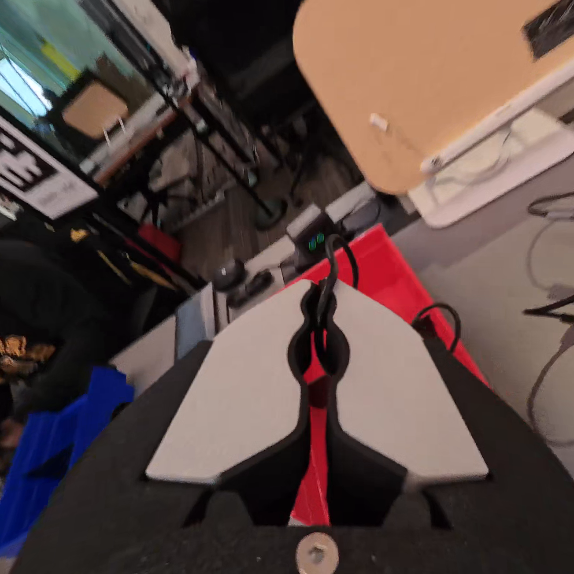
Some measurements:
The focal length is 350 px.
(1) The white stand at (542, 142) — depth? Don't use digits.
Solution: four hundred ninety-six millimetres
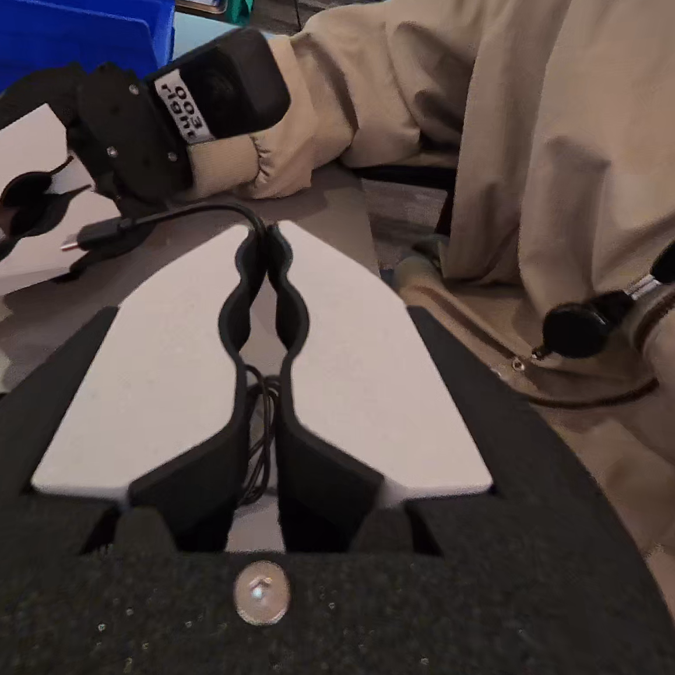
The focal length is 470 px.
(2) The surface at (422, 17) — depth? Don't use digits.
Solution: three hundred fifty-three millimetres
